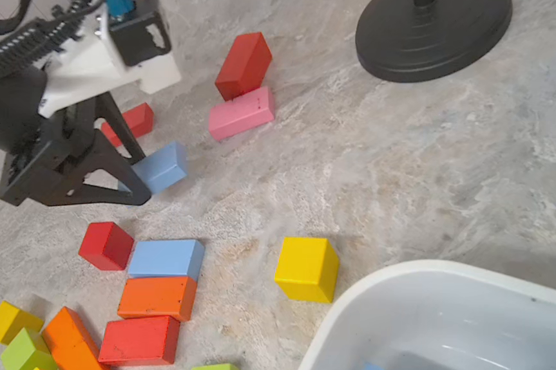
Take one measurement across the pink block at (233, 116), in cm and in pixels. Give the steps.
True size ≈ 6.6 cm
Opposite edges: (208, 127), (274, 101)
Size in the image = √((274 - 208)² + (127 - 101)²) = 71 px
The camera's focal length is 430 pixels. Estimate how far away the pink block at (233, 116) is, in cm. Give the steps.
Depth = focal length · true size / size in the image = 430 · 6.6 / 71 = 40.0 cm
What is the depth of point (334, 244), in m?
0.30
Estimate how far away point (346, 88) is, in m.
0.37
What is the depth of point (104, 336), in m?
0.34
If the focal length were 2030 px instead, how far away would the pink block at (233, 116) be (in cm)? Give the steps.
Depth = focal length · true size / size in the image = 2030 · 6.6 / 71 = 188.7 cm
